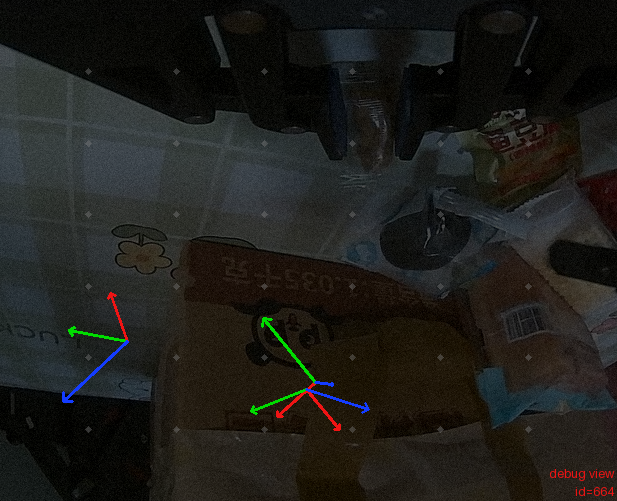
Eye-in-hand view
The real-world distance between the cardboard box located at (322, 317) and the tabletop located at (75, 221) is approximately 0.131 m.
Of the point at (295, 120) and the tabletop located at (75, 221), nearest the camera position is the point at (295, 120).
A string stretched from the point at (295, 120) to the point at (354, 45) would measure 0.061 m.
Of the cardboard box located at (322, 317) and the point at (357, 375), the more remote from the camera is the cardboard box located at (322, 317).
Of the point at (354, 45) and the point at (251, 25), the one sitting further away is the point at (354, 45).
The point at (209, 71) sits 0.085 m from the camera.
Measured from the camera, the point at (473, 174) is 0.196 m away.
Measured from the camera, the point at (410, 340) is 0.208 m away.
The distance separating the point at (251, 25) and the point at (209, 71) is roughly 0.029 m.
